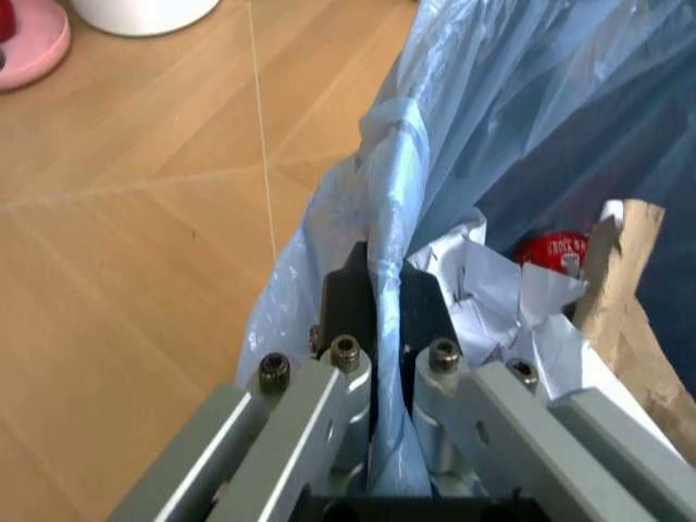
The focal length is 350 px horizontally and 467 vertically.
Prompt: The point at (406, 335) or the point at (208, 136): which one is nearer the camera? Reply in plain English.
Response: That would be the point at (406, 335).

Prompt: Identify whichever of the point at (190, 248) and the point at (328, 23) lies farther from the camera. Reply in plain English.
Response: The point at (328, 23) is further away.

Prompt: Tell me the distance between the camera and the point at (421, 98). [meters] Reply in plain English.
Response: Estimated at 0.111 m.

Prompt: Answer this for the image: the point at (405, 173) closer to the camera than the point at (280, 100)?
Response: Yes

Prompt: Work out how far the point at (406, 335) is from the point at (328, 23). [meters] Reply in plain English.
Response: They're about 0.836 m apart.

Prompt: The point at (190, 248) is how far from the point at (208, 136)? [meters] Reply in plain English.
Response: Best guess: 0.185 m.

